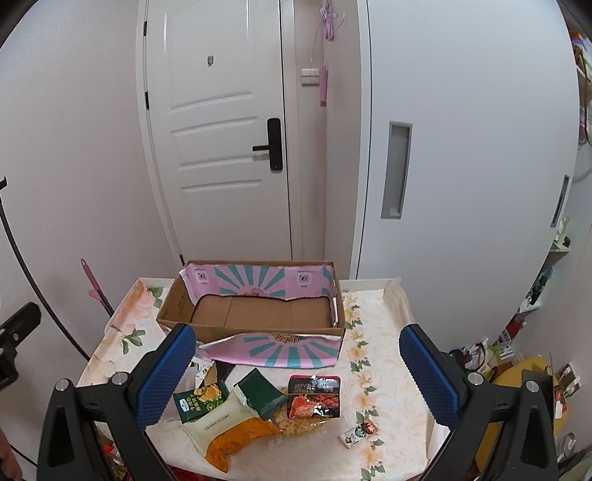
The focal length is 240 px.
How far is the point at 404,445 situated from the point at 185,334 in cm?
35.6

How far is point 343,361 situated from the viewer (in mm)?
381

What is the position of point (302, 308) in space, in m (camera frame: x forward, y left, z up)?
(0.487, -0.014, -0.141)

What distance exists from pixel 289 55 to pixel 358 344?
118.2 cm

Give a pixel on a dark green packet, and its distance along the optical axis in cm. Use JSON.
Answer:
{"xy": [261, 394], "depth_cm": 30.8}

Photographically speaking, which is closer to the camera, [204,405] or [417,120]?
[204,405]

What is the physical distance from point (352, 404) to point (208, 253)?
4.440ft

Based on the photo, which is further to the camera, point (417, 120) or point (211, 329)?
point (417, 120)

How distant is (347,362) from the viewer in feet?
1.240

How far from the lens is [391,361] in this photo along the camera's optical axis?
369 mm

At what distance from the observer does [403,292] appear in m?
0.442

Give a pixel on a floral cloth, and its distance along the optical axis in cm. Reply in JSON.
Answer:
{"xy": [379, 343], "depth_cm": 40.6}

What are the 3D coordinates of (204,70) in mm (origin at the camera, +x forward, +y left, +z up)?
(924, 453, 864)

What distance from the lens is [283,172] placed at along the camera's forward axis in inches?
47.60

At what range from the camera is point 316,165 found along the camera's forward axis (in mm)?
1184

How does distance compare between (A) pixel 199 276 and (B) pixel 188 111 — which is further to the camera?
(B) pixel 188 111

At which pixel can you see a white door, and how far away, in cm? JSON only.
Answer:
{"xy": [222, 147], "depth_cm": 114.3}

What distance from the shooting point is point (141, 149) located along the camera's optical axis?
1081mm

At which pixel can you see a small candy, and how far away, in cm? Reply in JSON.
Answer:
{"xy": [357, 428], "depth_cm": 26.4}

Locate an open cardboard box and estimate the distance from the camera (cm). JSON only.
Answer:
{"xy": [257, 312], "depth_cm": 48.5}

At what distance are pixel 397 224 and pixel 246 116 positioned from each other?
94.1 centimetres

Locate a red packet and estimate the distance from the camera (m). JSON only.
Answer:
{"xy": [316, 396], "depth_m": 0.284}

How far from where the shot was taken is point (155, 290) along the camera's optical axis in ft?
1.787
